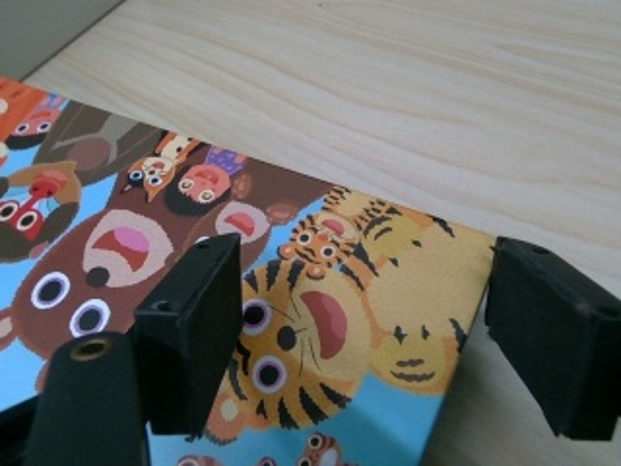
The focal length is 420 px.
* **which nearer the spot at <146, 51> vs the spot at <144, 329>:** the spot at <144, 329>
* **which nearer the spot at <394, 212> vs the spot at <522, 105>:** the spot at <394, 212>
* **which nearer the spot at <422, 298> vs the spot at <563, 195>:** the spot at <422, 298>
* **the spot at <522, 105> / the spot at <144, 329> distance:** 159 mm
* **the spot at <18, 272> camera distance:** 108 mm
